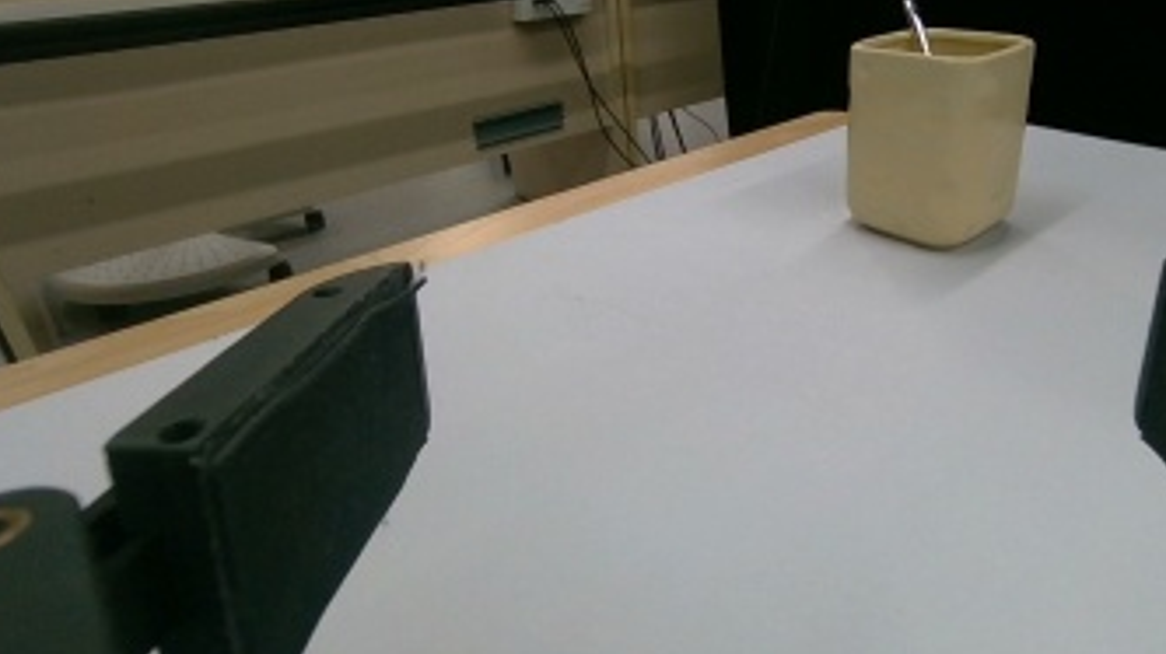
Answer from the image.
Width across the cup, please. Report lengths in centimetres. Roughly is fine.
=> 10 cm
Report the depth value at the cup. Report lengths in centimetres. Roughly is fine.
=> 40 cm
